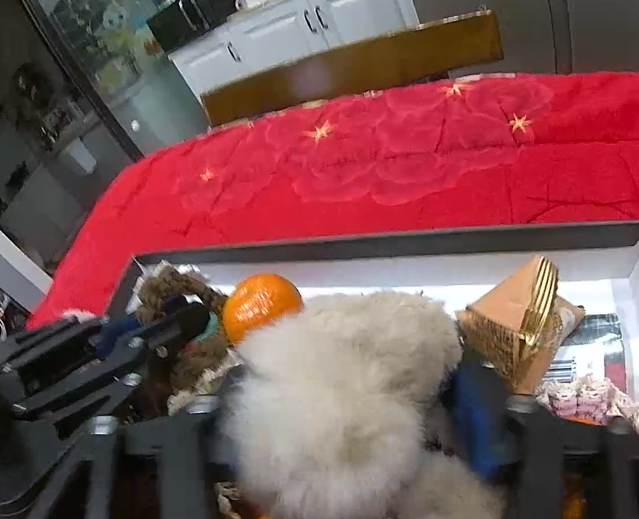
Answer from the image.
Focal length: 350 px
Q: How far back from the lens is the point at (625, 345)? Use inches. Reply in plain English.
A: The distance between the lens and the point at (625, 345) is 3.8 in.
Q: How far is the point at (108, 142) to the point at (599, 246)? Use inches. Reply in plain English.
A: The straight-line distance between the point at (108, 142) and the point at (599, 246) is 101.2 in.
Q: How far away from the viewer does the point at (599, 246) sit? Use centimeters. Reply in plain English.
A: Looking through the camera, the point at (599, 246) is about 10.8 cm away.
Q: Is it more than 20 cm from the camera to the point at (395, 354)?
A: no
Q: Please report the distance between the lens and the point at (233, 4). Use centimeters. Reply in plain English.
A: In camera coordinates, the point at (233, 4) has a depth of 138.0 cm.
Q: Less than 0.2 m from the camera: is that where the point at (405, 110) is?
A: no
